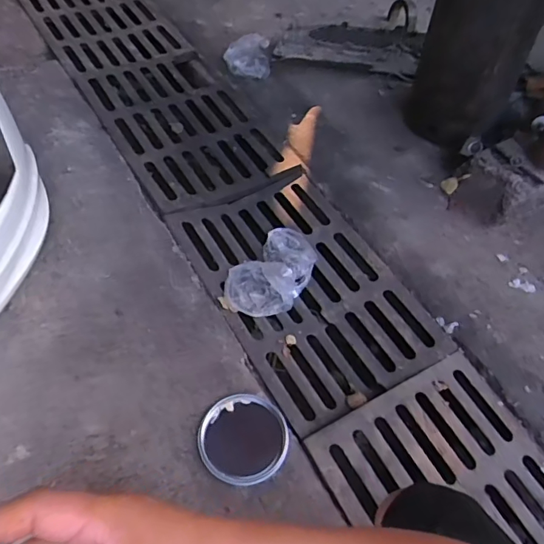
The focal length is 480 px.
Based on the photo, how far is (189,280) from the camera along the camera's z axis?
3.414 ft

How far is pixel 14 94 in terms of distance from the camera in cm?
139.4

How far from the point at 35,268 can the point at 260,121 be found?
742mm

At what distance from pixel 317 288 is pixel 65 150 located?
74.5 centimetres

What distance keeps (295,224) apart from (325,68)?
2.516ft

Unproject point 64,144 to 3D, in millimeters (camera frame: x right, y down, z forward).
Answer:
(-545, -333, 1267)

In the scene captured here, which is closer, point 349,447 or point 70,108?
point 349,447

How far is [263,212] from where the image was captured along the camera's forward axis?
1.23m

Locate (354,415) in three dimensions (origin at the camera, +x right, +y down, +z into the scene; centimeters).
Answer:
(15.4, 26.9, 90.4)

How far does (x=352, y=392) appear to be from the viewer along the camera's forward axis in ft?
3.21

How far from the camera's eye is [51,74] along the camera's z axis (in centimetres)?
146.9

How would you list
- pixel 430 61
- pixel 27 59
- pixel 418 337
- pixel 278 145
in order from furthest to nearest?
pixel 27 59 > pixel 278 145 > pixel 430 61 > pixel 418 337

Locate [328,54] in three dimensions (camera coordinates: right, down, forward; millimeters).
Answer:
(195, -747, 1659)

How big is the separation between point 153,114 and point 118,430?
0.91 metres

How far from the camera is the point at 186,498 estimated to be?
78.8 centimetres

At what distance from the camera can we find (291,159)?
1.31 m

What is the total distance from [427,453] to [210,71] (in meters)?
1.30

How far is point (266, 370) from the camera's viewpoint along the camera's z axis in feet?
3.13

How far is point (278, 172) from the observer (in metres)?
1.29

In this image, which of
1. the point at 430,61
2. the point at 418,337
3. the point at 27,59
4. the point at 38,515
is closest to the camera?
the point at 38,515

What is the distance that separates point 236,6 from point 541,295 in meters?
1.40

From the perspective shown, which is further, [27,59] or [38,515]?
[27,59]

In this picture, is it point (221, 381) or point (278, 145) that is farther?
point (278, 145)
